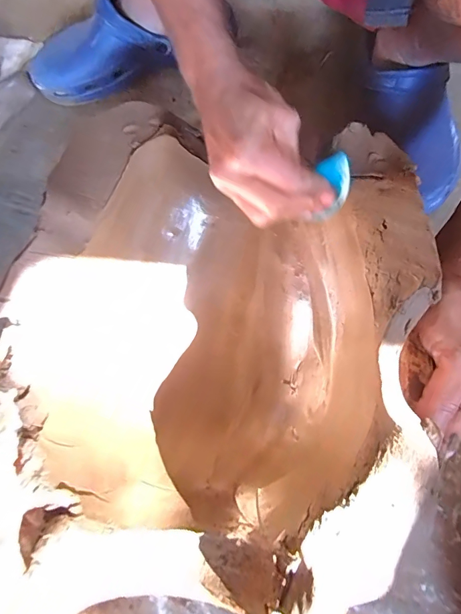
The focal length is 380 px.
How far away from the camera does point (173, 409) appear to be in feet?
1.228

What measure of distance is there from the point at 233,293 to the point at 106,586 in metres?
0.232

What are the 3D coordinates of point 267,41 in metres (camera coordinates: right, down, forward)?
(0.054, -0.395, 0.502)

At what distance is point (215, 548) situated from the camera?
0.293m

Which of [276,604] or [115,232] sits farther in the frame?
[115,232]

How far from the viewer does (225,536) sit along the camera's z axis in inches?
11.46

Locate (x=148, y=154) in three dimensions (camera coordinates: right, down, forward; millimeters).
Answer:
(-72, -139, 333)

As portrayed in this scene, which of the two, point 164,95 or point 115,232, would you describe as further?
point 164,95

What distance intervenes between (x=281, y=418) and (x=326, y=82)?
41.7cm

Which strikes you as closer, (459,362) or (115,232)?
(459,362)

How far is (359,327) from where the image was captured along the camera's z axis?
0.300 m

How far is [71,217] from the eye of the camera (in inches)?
12.03

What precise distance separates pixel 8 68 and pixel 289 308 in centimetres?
54.8

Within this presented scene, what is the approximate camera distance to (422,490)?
22.8 centimetres

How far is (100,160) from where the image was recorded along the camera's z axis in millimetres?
328

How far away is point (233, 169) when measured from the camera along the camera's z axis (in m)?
0.283

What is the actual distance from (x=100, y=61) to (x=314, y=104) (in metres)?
0.286

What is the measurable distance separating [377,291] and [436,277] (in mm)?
48

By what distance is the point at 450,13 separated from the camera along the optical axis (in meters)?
0.181

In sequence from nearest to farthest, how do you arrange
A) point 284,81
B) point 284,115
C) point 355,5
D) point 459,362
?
point 459,362
point 284,115
point 355,5
point 284,81

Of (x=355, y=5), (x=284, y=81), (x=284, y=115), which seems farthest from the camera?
(x=284, y=81)

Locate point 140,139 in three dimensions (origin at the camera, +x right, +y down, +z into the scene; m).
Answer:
(-0.080, -0.153, 0.334)

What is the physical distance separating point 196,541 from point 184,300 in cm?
19.3
